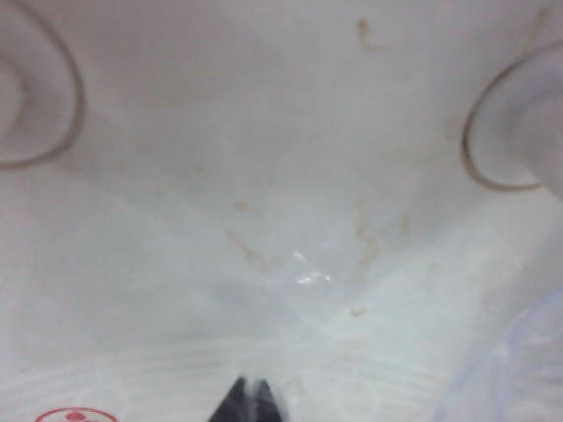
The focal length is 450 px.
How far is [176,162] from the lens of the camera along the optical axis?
3.30 inches

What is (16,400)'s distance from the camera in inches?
5.14

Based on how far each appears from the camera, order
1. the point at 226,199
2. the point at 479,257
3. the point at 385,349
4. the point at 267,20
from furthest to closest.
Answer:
1. the point at 385,349
2. the point at 479,257
3. the point at 226,199
4. the point at 267,20

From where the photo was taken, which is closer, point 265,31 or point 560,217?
point 265,31

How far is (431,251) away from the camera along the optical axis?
10.7 centimetres

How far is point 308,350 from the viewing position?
0.129 meters

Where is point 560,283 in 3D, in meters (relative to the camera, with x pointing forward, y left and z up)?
(0.120, -0.076, -0.020)

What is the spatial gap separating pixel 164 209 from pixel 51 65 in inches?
1.26

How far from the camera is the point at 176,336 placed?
0.384 ft

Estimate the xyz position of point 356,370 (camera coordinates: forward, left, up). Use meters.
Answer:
(0.138, -0.023, -0.049)

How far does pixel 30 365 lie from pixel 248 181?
80 millimetres

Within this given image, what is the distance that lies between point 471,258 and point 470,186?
0.077 feet

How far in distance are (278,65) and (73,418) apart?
12.5 cm

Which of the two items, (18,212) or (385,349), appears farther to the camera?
(385,349)

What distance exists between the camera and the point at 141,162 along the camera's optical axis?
0.273 feet

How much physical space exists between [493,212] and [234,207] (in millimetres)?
59

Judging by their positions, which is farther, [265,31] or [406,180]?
[406,180]

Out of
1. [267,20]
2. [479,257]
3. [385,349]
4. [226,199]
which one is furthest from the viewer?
[385,349]

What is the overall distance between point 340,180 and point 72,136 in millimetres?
50

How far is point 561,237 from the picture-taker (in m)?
0.109

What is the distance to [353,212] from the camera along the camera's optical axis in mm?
97

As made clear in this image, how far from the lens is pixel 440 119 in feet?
0.276

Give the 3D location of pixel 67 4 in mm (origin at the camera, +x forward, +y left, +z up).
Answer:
(66, 31, 30)
